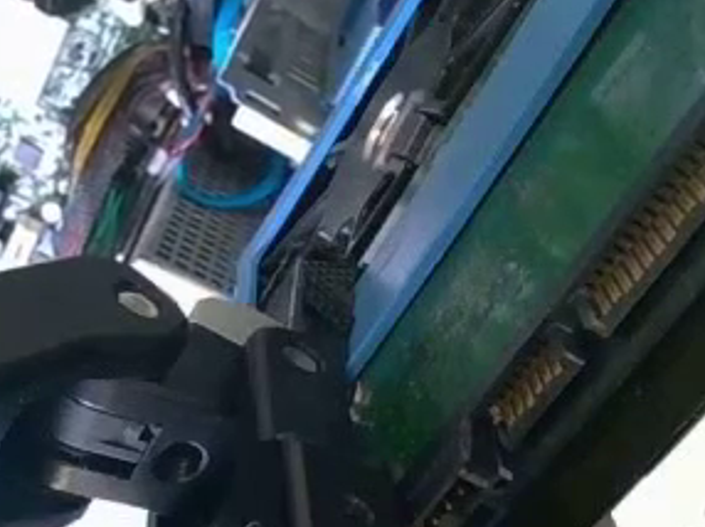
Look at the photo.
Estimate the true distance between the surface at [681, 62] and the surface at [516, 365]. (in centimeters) 3.5 cm.
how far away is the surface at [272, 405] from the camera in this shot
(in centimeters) 10.0 cm.
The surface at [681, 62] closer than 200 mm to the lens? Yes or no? Yes.
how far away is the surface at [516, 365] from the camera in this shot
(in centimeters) 10.6 cm.
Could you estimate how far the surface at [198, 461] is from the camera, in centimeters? 10.7 cm.
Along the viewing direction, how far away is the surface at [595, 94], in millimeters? 114 mm.
